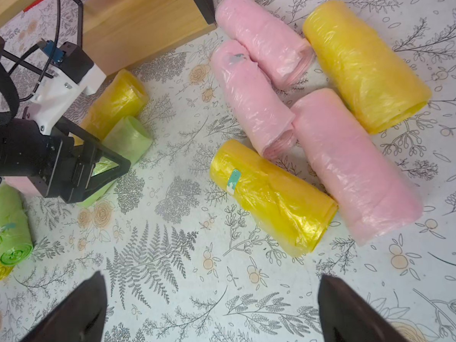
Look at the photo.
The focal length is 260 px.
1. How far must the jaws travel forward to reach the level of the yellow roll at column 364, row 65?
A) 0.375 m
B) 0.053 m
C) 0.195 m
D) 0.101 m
C) 0.195 m
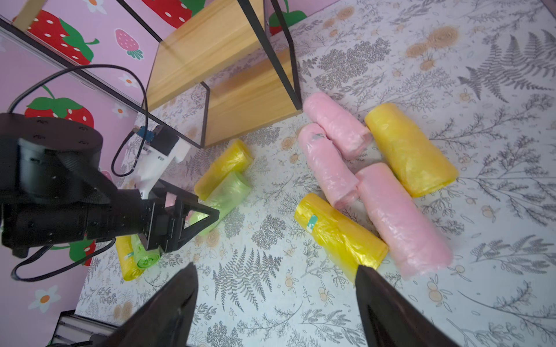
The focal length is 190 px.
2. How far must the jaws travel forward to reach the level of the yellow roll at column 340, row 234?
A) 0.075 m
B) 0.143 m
B) 0.143 m
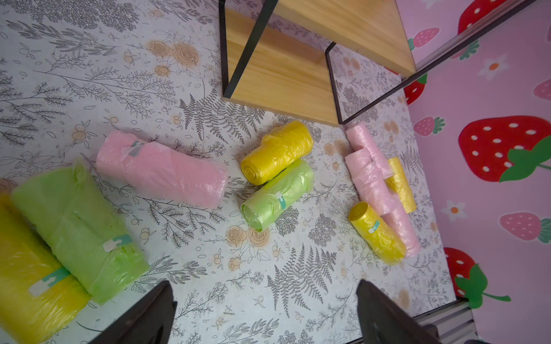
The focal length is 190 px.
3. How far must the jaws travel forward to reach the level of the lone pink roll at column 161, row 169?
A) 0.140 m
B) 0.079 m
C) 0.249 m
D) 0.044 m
A) 0.140 m
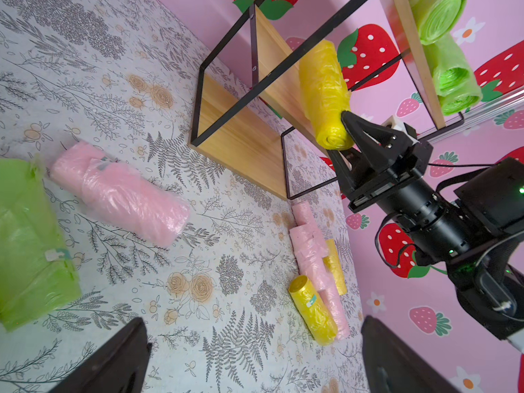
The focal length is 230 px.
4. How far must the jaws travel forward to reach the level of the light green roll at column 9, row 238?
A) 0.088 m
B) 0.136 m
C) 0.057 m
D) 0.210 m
A) 0.088 m
